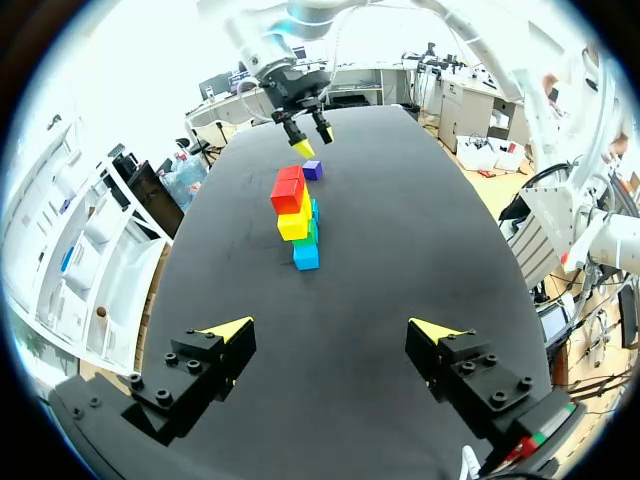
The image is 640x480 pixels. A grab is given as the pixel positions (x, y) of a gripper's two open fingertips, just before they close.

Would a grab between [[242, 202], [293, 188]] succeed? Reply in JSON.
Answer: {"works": false, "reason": "finger_hits_object"}

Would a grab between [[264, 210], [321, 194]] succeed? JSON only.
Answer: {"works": true}

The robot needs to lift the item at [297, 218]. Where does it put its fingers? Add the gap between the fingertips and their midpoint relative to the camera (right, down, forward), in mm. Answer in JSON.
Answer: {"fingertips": [[270, 209], [312, 202]], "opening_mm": 57, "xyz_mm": [-50, -50, 264]}

